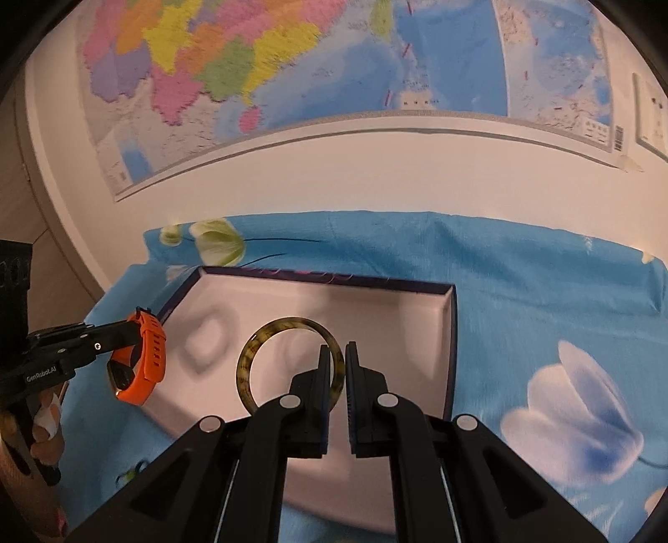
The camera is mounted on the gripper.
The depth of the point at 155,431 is 16.8 cm.
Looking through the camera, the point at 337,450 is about 14.8 cm away.
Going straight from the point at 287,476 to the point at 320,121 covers 31.5 cm.
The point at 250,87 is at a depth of 21.2 cm.
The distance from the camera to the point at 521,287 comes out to 22.4 cm.
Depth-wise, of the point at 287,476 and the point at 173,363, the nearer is the point at 287,476.
